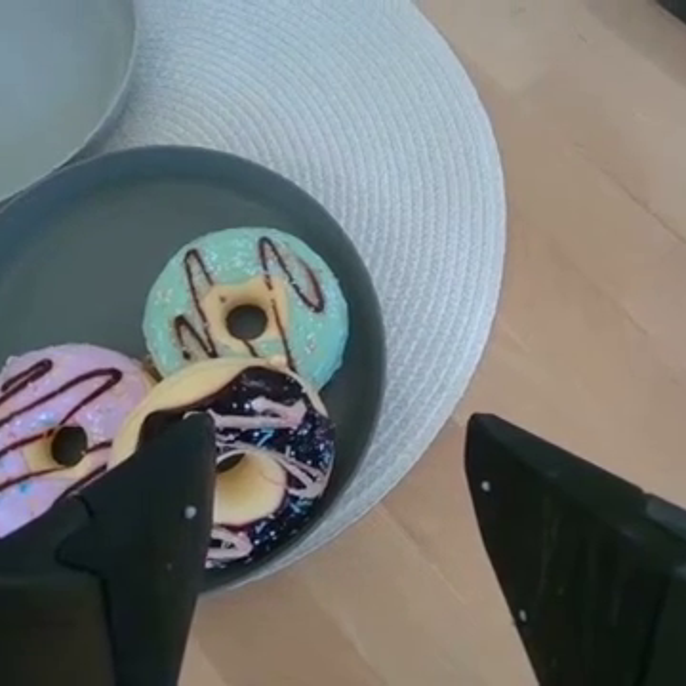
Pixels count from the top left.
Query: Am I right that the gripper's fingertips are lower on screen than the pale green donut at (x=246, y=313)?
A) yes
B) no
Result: A
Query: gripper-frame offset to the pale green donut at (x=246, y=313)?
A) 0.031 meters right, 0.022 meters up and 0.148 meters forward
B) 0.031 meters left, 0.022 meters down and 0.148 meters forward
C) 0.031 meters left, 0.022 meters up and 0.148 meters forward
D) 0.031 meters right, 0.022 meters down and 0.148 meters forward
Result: B
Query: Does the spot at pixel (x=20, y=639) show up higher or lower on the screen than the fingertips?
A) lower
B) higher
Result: A
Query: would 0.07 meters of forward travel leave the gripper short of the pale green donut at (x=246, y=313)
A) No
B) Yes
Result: B
